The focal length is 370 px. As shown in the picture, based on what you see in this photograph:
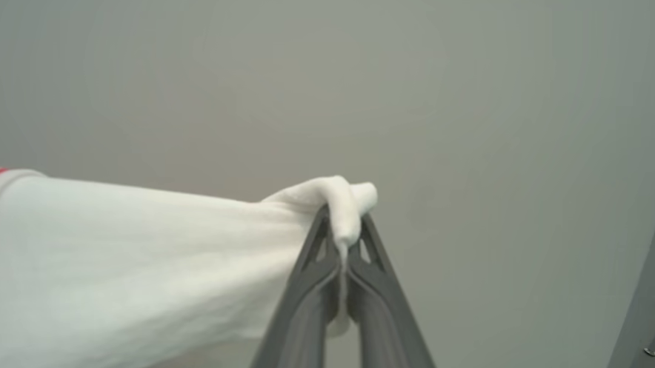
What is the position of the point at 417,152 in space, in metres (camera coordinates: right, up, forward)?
(0.090, 0.031, 0.358)

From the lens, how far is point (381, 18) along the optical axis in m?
0.33

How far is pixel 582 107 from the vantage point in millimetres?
340

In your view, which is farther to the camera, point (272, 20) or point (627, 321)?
point (627, 321)

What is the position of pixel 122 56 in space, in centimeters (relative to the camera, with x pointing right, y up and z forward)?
(-19.9, 12.4, 34.9)

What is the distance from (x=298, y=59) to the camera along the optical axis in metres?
0.34

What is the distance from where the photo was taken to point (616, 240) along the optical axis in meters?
0.37

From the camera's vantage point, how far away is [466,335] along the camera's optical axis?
41.2cm

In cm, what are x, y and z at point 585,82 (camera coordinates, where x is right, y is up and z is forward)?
(24.4, 9.6, 33.4)

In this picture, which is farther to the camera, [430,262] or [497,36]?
[430,262]

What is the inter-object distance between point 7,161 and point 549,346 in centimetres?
63.7

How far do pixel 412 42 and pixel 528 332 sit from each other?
0.34 meters

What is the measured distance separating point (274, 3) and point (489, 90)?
217mm

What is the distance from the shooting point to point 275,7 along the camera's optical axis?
33.1cm

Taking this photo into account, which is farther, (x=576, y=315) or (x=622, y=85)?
(x=576, y=315)

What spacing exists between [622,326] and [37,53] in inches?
27.24

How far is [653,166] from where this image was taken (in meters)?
0.35

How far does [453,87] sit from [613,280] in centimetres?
27.7

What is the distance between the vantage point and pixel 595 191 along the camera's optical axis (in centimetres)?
35.8

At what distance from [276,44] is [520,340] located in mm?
418

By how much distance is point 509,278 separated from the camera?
1.275 ft
